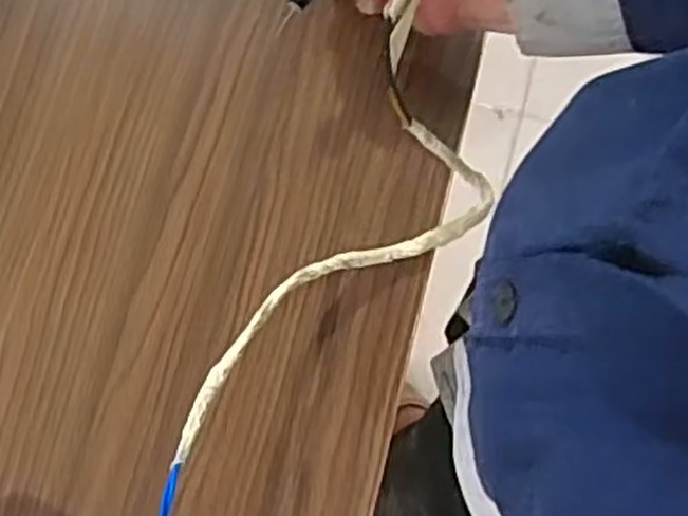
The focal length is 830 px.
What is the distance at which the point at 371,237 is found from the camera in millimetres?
534

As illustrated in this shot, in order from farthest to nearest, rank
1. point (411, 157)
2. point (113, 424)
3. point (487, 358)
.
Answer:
point (411, 157)
point (113, 424)
point (487, 358)

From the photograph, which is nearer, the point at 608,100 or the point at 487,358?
the point at 487,358

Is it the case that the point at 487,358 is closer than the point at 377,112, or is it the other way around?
the point at 487,358

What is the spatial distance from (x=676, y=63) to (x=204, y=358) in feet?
0.957

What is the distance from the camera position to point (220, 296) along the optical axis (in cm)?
51.1

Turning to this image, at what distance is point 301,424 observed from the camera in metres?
0.502

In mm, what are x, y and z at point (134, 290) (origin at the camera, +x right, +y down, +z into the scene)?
(-130, 20, 500)

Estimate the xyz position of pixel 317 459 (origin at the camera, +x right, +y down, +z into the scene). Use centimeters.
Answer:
(-1.7, 12.0, 49.8)

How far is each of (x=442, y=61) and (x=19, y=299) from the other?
30.9cm

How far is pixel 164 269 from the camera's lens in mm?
506

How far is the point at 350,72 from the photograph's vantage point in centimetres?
55.7

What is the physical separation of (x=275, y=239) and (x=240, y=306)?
0.158 ft

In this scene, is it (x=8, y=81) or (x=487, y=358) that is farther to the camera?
(x=8, y=81)

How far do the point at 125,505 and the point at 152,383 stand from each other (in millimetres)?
74

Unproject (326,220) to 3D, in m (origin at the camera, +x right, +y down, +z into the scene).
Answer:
(-0.013, -0.024, 0.533)

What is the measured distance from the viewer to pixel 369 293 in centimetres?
52.6

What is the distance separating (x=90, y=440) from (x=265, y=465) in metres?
0.107

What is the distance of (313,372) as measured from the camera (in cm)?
50.8

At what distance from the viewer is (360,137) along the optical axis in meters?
0.549

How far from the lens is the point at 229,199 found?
52.8 centimetres

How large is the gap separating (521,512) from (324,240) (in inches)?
9.17

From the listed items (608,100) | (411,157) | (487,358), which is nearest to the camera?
(487,358)
